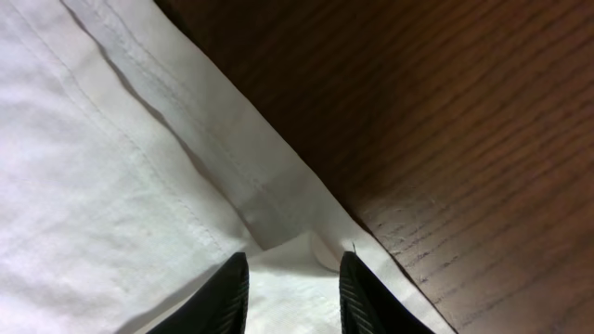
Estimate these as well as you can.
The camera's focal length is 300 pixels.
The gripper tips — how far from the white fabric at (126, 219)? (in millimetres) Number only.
70
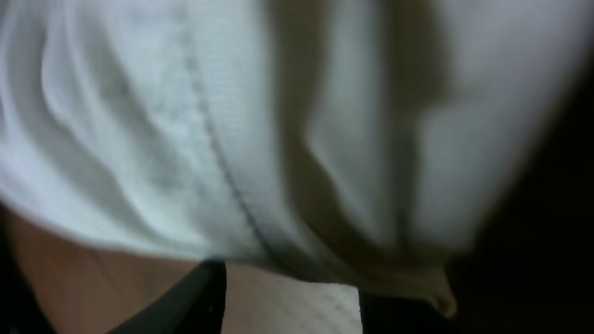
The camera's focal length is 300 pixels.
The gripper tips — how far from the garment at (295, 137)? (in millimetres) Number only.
44
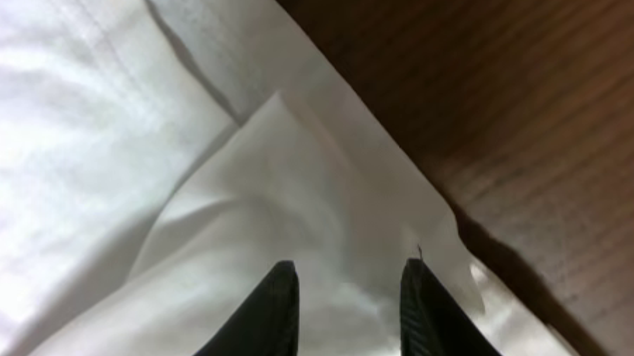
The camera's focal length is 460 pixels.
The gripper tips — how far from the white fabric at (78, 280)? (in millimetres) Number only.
90
